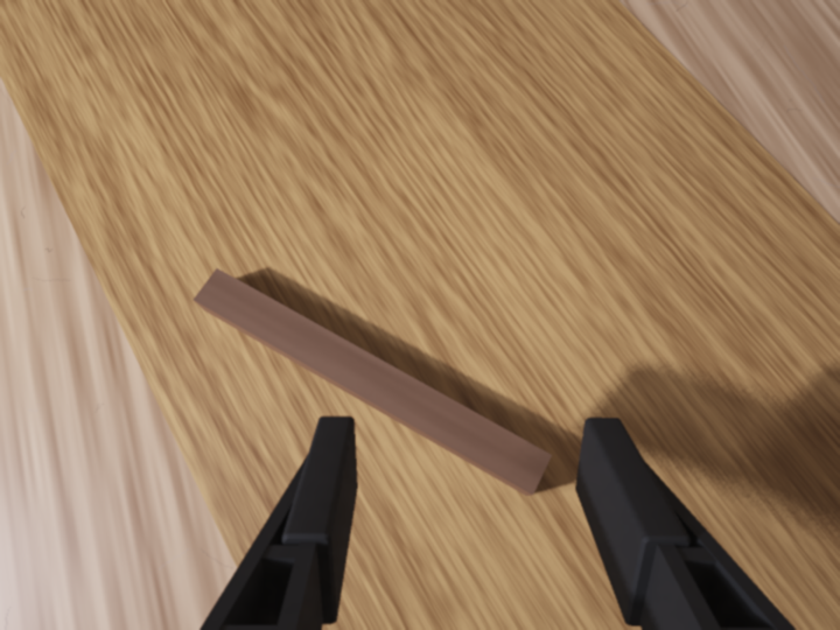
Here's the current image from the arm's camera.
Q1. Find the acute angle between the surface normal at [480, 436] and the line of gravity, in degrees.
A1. 0°

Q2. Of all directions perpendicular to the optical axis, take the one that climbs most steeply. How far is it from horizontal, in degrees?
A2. 19°

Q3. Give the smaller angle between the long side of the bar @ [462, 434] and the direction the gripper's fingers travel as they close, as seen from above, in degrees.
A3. 29°

